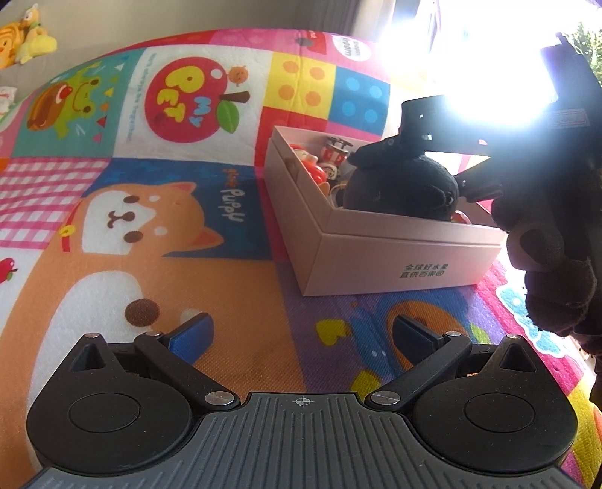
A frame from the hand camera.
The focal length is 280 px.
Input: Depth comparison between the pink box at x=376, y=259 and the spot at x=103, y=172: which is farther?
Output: spot at x=103, y=172
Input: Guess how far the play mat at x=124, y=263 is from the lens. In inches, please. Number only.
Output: 6.8
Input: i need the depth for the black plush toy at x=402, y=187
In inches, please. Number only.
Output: 7.0
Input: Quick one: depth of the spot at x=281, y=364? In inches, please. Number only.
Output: 5.7
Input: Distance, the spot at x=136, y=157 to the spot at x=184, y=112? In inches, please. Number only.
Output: 3.4
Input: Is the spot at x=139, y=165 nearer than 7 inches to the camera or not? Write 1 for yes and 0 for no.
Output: 0
